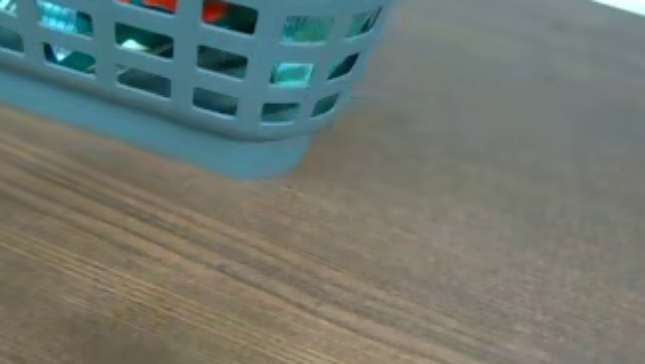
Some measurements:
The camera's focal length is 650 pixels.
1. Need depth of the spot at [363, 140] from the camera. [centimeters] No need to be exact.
38 cm
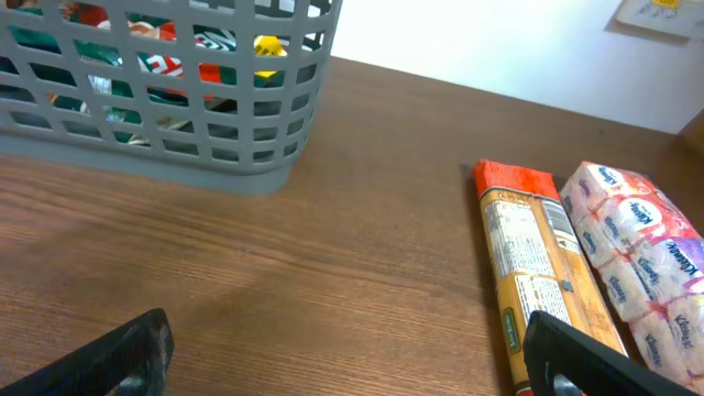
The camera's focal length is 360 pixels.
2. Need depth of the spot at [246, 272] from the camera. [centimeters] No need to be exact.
27 cm
